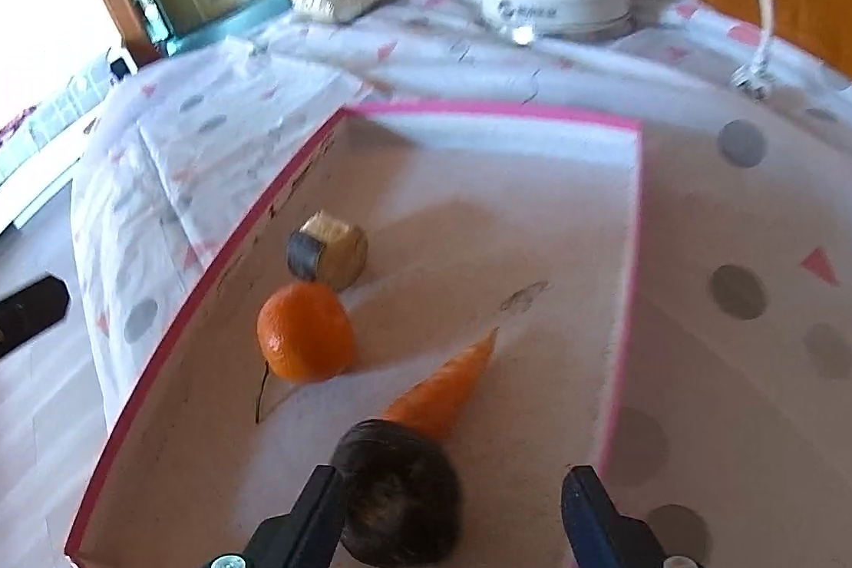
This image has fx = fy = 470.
Guess how far the dark brown round fruit located at (405, 497) is from the lens. Roughly is fine. Tell me briefly.
Answer:
Around 14 cm.
For my lab report, what is the width of the orange located at (307, 341)? Roughly is fine. Tell me briefly.
Answer:
Something like 4 cm.
Which has the larger distance to the camera, the orange located at (307, 341) or the pink-rimmed tray? Tell me briefly.
Answer:
I'd go with the pink-rimmed tray.
